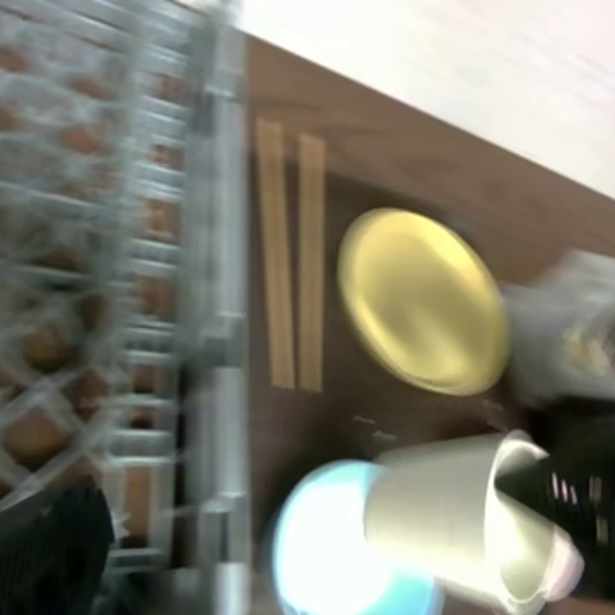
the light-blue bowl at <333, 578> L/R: Left.
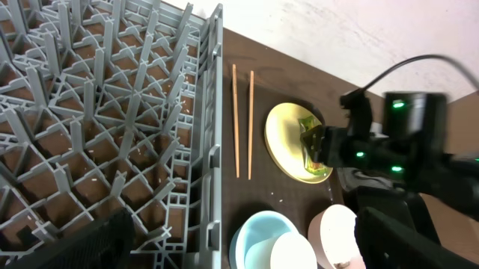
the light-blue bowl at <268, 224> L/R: Right.
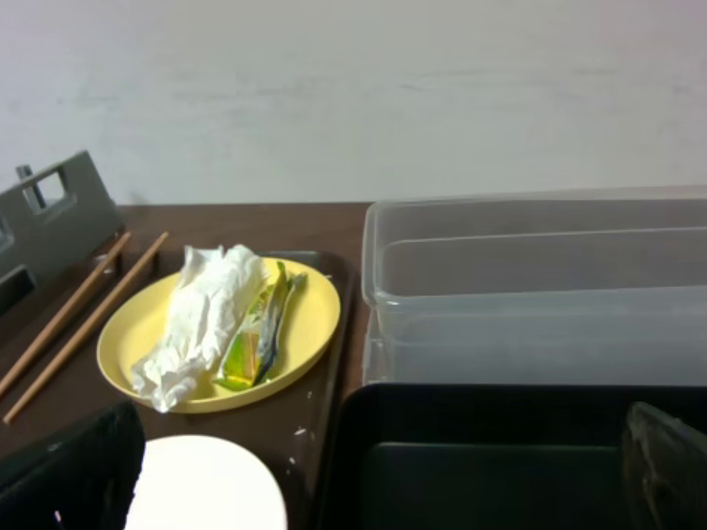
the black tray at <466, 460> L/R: Right.
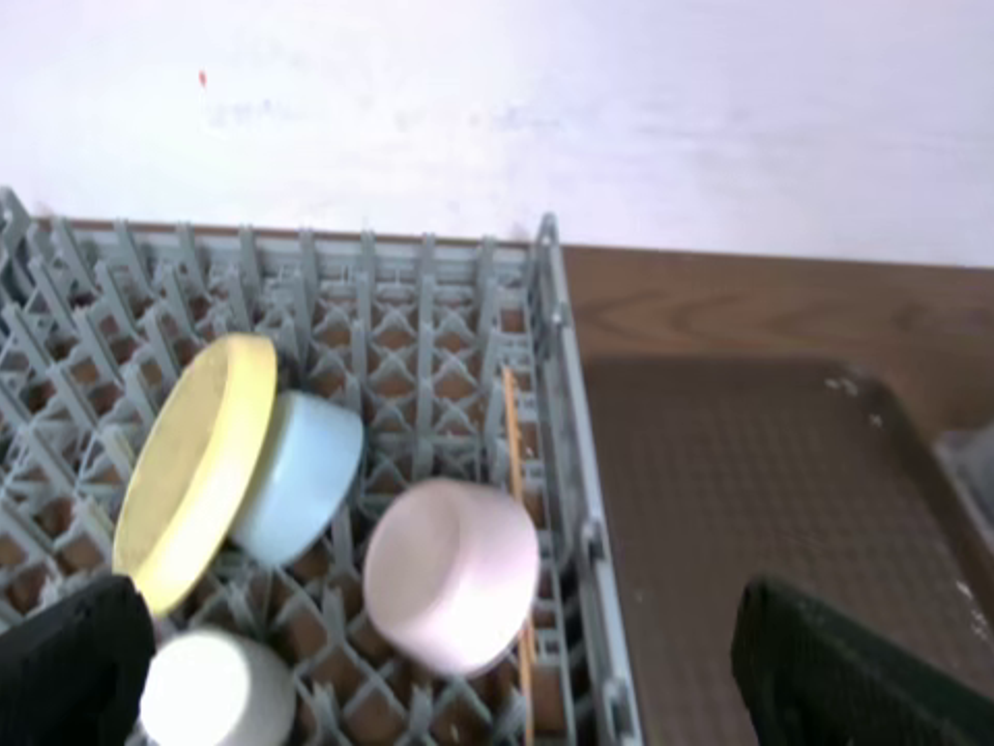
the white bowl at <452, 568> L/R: Right.
